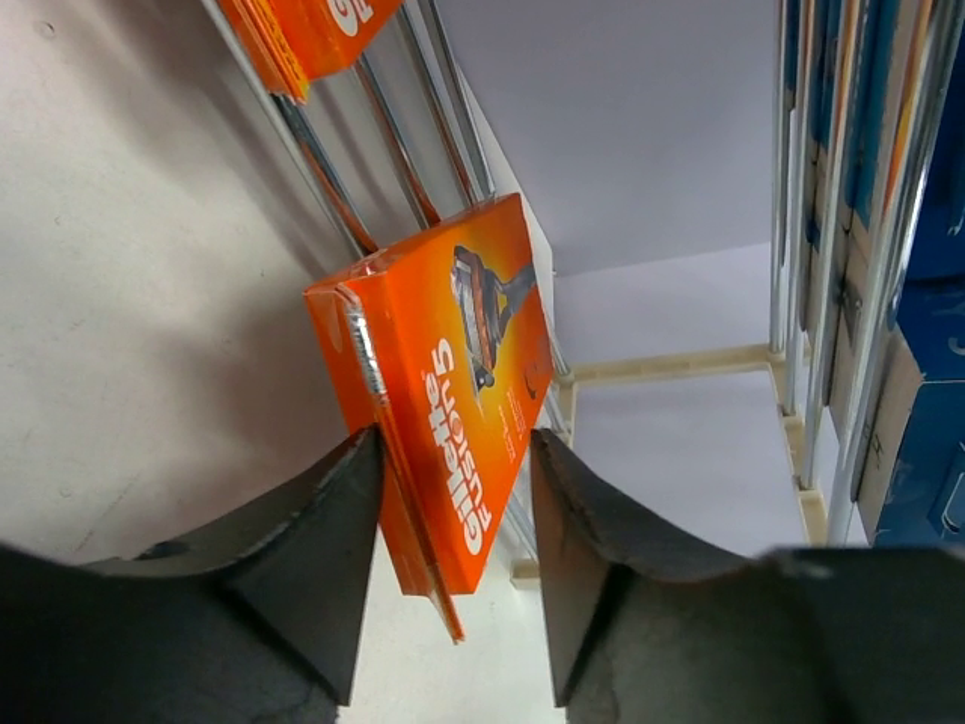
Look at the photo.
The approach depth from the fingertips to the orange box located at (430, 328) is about 3.6 cm.
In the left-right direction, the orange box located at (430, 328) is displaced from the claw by 1.0 cm left.
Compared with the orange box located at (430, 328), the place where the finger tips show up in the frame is lower.
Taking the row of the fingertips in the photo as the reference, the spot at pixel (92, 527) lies below it.
